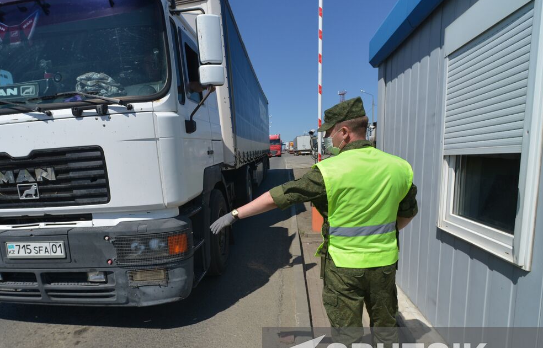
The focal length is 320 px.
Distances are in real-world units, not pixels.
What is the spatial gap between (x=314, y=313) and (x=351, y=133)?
2.12m

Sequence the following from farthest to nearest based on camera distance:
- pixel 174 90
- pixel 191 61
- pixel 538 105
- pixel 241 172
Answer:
pixel 241 172 → pixel 191 61 → pixel 174 90 → pixel 538 105

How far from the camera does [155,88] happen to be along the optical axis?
2649 millimetres

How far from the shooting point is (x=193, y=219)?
322 cm

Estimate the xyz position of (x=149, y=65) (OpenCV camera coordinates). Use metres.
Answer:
(-1.04, -0.91, 2.68)

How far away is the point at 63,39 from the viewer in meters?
2.60

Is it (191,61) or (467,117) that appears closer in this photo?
(467,117)

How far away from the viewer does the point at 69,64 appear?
2.60m

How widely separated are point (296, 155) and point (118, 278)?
147ft

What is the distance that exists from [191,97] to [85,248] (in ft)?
5.81

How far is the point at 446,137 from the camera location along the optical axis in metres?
2.82

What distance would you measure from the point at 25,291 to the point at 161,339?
132cm

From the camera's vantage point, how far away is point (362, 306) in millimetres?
2127

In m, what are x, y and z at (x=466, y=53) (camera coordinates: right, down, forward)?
(1.38, -0.86, 2.58)

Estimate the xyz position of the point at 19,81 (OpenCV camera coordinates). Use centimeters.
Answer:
(-217, -79, 258)

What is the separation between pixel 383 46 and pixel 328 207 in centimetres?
290

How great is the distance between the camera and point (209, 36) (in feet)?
9.32

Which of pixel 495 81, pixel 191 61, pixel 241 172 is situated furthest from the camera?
pixel 241 172

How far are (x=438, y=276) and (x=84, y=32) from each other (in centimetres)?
370

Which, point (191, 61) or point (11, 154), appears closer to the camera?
point (11, 154)

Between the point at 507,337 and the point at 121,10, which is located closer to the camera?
the point at 507,337

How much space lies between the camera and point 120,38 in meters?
2.63

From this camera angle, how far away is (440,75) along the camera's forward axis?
2.95 m
